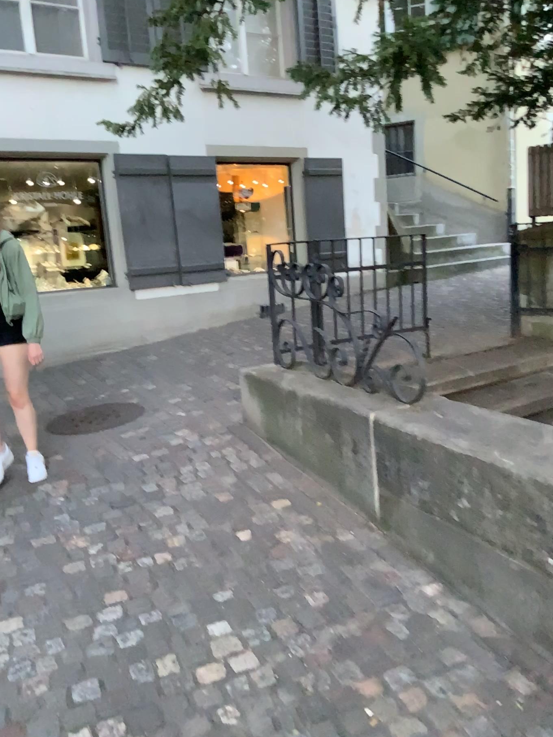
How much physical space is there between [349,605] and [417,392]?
1.18 m

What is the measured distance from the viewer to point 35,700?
6.75 feet

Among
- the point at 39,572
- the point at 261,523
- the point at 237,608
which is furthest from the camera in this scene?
the point at 261,523

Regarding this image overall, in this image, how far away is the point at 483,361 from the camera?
4987 mm

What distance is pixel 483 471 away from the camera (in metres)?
2.29

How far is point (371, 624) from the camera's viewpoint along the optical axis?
7.73ft

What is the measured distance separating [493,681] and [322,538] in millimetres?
1040

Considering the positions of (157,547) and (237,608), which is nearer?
(237,608)

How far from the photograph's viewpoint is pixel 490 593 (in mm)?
2339

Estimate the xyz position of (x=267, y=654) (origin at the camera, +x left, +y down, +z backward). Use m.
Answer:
(0.03, 0.97, -2.22)

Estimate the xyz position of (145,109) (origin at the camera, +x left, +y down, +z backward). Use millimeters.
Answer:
(564, -1119, -2781)

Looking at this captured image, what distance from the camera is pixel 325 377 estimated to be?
3.80 meters

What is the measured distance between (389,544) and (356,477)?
0.37 metres

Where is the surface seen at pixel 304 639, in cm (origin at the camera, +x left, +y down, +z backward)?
(-10, 95, -229)

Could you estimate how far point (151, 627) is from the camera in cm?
239

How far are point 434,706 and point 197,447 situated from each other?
2389mm

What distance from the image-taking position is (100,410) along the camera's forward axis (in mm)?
4796

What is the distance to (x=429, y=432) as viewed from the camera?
2622mm

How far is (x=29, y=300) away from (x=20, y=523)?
46.5 inches

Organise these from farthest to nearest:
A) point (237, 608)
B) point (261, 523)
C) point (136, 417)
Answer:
point (136, 417) → point (261, 523) → point (237, 608)

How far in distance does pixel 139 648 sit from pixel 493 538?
1.29 m
